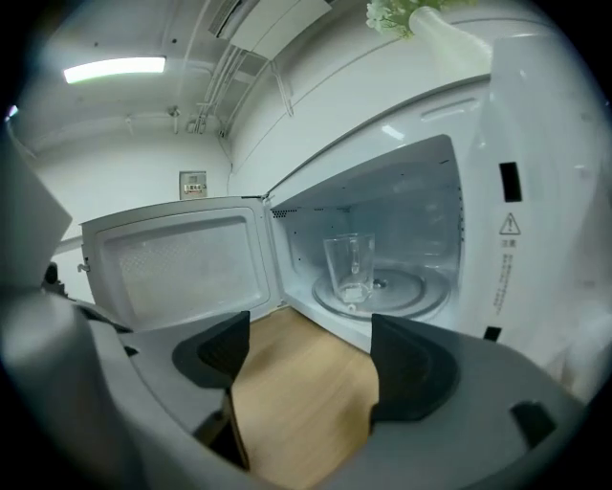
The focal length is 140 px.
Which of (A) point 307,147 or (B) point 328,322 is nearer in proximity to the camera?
(B) point 328,322

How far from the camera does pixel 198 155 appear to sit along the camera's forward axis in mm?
1976

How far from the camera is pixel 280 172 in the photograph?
4.474 feet

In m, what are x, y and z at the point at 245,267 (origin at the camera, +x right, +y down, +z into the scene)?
(-0.125, 0.047, 0.268)

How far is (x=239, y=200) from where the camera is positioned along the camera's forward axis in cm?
24.8

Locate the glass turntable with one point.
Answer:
(403,292)

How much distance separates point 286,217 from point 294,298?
0.543 feet

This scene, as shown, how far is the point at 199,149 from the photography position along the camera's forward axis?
197.5 centimetres

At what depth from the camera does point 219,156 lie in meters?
2.23

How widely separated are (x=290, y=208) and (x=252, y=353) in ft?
0.90

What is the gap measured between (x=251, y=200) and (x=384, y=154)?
0.24 m

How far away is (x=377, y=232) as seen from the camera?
0.37 meters

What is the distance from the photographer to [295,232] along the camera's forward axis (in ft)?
1.07

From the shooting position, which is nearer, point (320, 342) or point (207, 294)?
point (320, 342)

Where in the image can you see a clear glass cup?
[350, 266]

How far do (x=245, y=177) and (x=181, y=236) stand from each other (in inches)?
85.04

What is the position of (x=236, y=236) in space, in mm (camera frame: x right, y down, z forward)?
(-138, -12, 257)

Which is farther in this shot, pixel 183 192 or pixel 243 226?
pixel 183 192

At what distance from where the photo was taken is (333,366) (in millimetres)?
152
